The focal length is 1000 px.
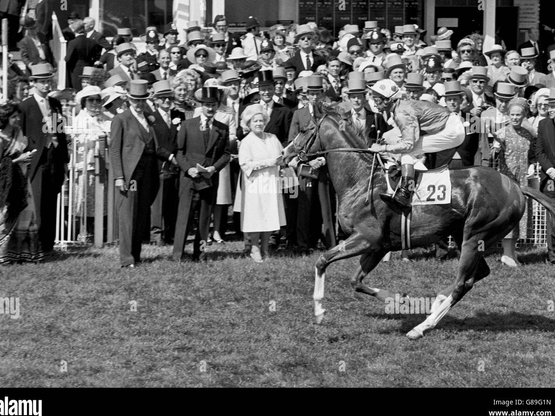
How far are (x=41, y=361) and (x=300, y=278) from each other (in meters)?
3.54

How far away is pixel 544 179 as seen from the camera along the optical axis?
12.7 m

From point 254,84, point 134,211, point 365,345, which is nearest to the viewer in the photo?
point 365,345

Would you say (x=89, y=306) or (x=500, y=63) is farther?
(x=500, y=63)

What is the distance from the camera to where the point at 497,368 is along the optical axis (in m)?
8.84

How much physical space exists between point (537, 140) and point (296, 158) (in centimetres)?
385

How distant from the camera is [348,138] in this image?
10.0 metres

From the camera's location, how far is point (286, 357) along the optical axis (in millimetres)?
8954

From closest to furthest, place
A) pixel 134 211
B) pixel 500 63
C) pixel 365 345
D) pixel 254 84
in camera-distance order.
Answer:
pixel 365 345 < pixel 134 211 < pixel 254 84 < pixel 500 63

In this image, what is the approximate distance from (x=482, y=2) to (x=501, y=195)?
13173 mm

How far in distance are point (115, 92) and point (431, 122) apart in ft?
17.4

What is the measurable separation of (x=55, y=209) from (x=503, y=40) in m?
13.8

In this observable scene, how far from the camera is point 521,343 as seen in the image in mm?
9503

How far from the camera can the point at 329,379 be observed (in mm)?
8511

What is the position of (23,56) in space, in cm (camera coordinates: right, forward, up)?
(-402, 1591, 240)

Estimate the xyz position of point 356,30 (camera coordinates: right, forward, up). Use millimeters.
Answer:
(1449, 18364, 3250)

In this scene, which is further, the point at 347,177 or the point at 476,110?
the point at 476,110

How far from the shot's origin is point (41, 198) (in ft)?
41.0

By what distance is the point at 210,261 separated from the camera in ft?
40.2

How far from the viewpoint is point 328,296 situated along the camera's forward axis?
35.4 feet

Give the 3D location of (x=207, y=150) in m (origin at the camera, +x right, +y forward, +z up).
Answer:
(-0.86, 12.36, 0.70)

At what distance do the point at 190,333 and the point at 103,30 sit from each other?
1264 centimetres

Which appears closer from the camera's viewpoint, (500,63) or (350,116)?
(350,116)
